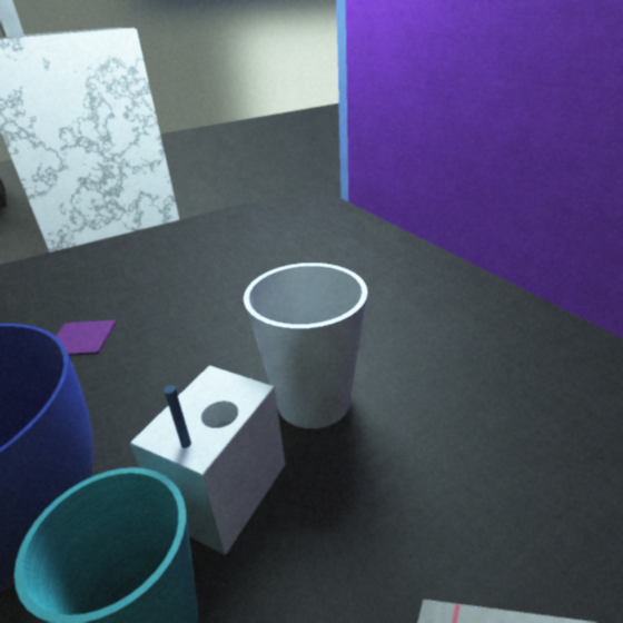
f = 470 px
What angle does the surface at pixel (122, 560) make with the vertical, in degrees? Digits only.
8
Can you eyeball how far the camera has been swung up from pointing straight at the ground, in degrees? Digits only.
57
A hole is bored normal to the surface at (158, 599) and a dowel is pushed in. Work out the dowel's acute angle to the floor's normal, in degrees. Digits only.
83
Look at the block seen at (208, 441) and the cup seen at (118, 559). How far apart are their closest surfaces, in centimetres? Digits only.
1.4
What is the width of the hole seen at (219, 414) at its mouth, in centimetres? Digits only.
2.2
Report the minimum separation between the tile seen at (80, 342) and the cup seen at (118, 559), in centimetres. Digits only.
24.1
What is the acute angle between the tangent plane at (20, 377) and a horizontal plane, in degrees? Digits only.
83
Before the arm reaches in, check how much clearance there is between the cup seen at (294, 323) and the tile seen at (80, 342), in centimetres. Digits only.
18.9
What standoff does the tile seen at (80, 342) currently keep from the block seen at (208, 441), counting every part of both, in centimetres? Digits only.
18.3
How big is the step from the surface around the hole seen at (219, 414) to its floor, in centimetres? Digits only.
1.8
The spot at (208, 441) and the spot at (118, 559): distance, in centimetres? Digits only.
7.7
